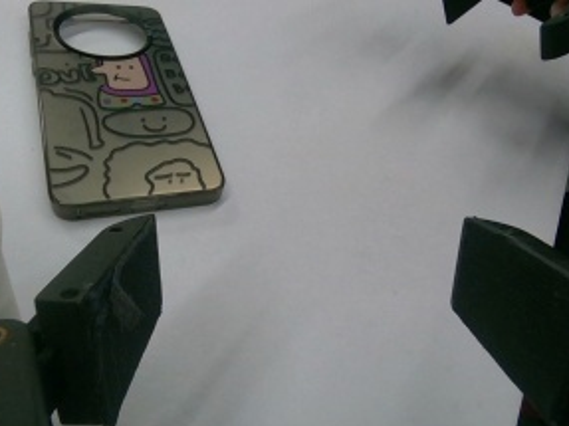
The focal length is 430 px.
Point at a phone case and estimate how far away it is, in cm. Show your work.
Position in the image: (131, 157)
Edges: (40, 113), (191, 94)
Apparent size = √((191 − 40)² + (113 − 94)²) = 152 px
Real size ≈ 7.7 cm
Distance = focal length × real size ÷ apparent size = 430 × 7.7 ÷ 152 = 21.8 cm
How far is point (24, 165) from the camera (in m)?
0.199
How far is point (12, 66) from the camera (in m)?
0.236
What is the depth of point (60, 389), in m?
0.069
